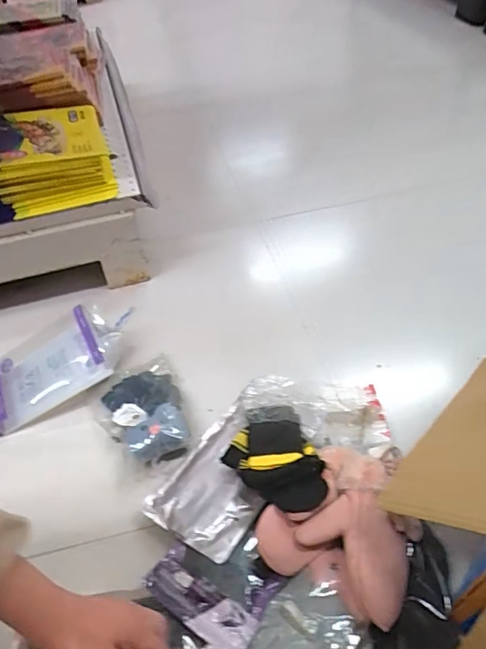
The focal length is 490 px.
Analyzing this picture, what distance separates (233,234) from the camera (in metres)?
1.028

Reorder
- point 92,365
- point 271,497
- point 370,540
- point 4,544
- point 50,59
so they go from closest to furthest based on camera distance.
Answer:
point 4,544 < point 370,540 < point 271,497 < point 92,365 < point 50,59

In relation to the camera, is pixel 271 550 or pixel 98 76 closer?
pixel 271 550

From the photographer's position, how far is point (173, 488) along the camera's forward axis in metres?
0.628

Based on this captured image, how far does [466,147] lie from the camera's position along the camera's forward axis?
44.91 inches

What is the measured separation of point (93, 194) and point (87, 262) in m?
0.120

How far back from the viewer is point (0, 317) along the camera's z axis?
0.896m

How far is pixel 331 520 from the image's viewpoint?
543 mm

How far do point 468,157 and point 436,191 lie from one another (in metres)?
0.127

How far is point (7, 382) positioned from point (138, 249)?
316 millimetres

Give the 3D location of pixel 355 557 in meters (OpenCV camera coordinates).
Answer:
(0.119, 0.246, 0.519)

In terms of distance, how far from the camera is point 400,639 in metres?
0.521

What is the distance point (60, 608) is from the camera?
1.255 ft

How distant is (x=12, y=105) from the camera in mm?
977

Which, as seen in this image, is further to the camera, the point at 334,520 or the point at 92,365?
the point at 92,365

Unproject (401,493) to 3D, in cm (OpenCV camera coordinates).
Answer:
(15.8, 16.8, 49.1)

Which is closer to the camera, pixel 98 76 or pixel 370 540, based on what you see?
pixel 370 540

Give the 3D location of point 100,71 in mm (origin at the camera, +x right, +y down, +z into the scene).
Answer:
(-323, -572, 1119)

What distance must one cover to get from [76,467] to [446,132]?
44.53 inches

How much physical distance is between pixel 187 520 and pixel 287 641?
17.2 cm

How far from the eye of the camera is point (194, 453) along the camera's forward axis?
675 mm

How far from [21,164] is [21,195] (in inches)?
1.96

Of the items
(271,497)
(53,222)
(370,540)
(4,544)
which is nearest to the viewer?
(4,544)
